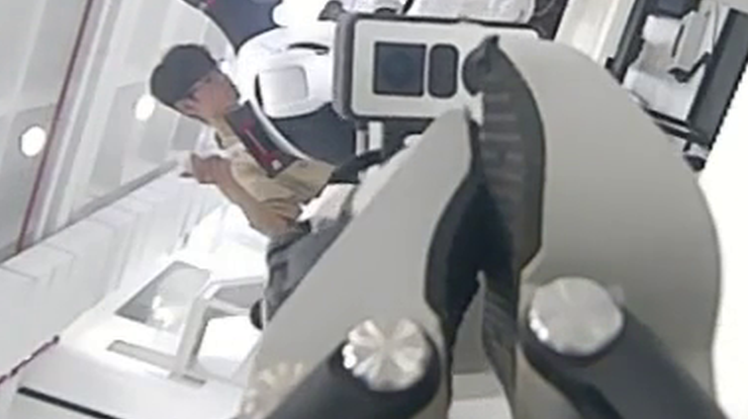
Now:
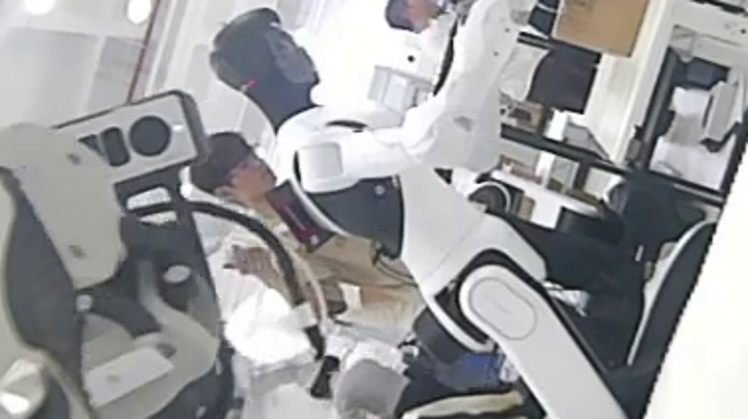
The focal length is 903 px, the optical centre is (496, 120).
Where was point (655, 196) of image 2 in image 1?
hidden
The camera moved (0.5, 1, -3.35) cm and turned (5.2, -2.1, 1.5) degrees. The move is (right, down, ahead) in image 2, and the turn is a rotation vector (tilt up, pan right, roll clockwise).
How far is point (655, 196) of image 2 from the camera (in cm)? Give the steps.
Same point in image 1: hidden, so can't triangulate
Depth by eye ≈ 214.4 cm
